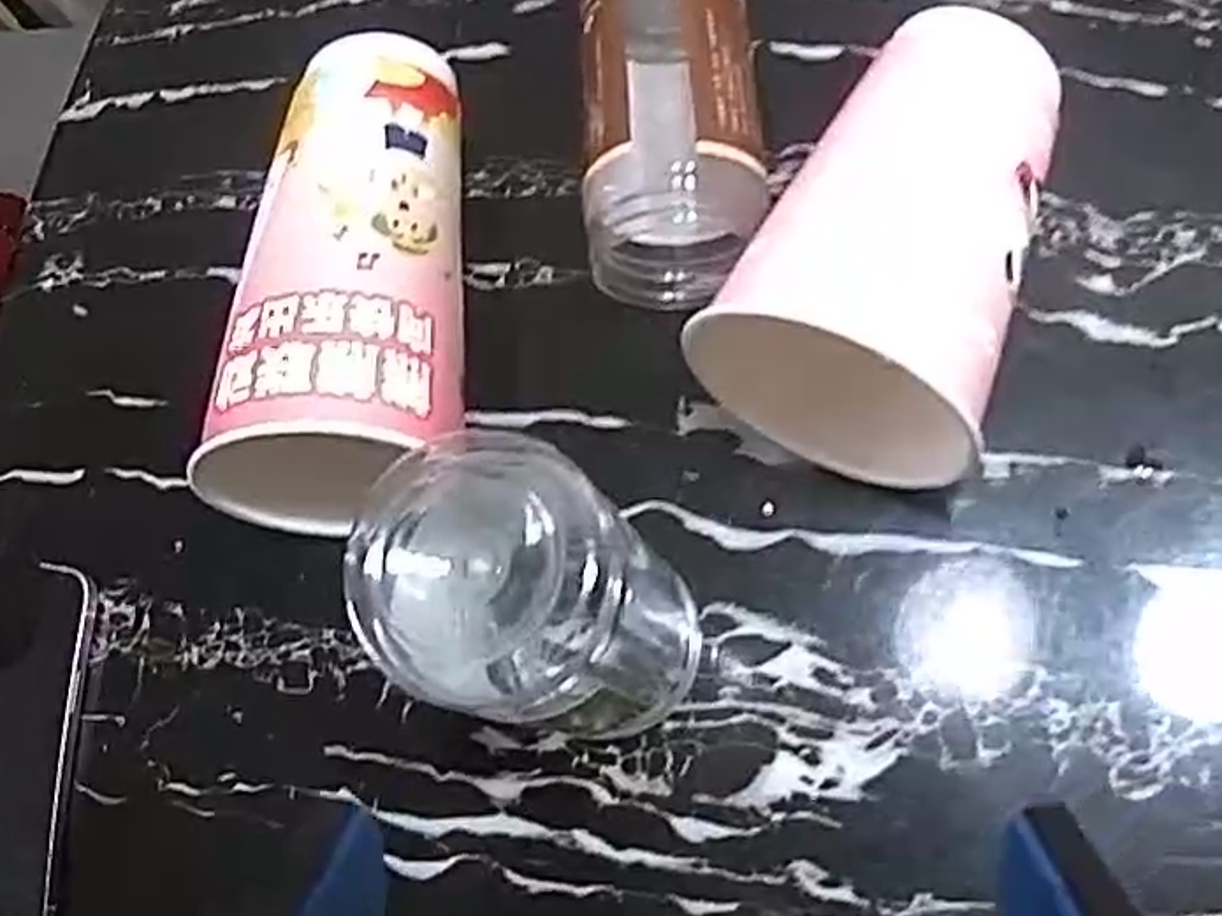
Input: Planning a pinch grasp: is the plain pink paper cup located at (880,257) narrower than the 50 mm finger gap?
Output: Nope
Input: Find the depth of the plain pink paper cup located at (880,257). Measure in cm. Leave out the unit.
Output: 27.2
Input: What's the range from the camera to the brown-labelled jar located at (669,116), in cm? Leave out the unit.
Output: 31.8
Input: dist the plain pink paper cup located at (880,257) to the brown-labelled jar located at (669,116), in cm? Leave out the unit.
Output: 9.3
